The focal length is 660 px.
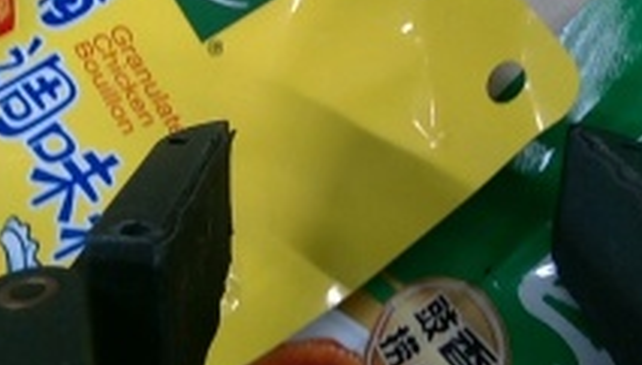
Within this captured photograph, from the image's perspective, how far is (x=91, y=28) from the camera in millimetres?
137

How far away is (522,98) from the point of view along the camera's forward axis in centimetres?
9.9

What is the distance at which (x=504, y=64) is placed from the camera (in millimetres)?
104

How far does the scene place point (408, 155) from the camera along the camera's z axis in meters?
0.111

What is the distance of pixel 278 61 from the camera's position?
0.424 ft

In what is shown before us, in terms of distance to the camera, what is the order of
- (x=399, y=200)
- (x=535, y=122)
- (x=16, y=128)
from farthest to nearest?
(x=16, y=128) > (x=399, y=200) > (x=535, y=122)

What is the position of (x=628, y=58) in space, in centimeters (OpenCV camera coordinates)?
(5.3, -2.1, 11.0)

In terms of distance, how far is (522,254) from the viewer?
110 mm

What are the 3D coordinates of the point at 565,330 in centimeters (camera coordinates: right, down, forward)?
(3.9, 2.3, 10.5)

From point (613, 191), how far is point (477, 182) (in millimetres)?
29

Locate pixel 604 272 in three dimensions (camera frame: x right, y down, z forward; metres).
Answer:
(0.034, 0.011, 0.080)

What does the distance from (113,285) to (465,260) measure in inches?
2.54

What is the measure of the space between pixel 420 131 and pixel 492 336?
0.117ft

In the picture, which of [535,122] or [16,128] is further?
[16,128]

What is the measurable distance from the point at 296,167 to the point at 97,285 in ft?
0.188

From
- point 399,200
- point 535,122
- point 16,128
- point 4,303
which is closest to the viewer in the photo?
point 4,303

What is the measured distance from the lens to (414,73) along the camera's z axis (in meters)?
0.112

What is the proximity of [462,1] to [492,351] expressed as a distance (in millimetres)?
58

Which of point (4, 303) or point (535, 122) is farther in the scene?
point (535, 122)

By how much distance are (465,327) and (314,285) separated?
1.09 inches

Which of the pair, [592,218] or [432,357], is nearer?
[592,218]

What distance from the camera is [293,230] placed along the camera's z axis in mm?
122

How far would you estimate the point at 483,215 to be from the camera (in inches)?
4.51
